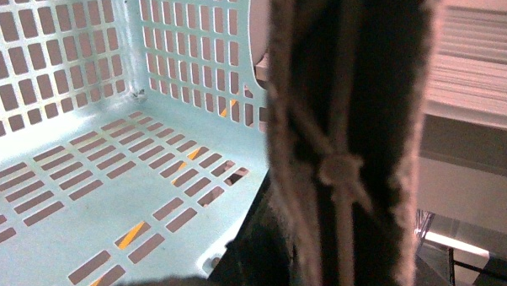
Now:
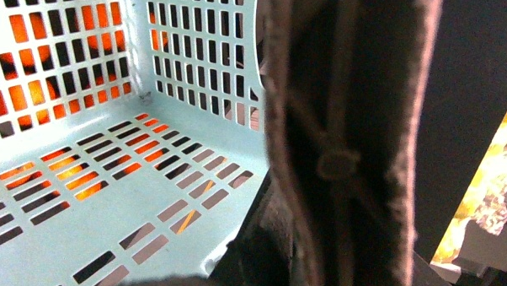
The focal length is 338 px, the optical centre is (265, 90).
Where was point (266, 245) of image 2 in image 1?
on the gripper
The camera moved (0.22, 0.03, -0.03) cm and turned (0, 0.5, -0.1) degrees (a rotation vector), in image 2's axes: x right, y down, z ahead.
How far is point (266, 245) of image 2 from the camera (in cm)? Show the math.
In image 1: it moves with the camera, so can't triangulate
Depth ≈ 6.1 cm
